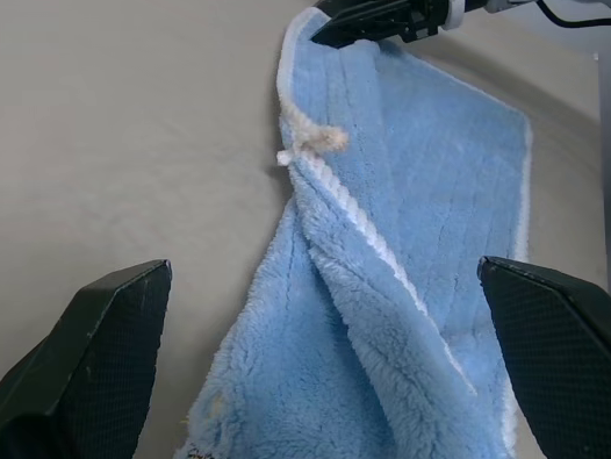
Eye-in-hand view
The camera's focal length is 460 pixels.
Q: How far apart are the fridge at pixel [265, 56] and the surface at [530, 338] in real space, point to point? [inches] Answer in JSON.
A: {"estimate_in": null}
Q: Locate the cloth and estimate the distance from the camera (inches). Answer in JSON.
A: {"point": [374, 399], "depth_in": 5.6}
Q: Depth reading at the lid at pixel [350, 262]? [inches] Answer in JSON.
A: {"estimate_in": null}
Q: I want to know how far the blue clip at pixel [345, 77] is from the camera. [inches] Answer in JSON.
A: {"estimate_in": null}
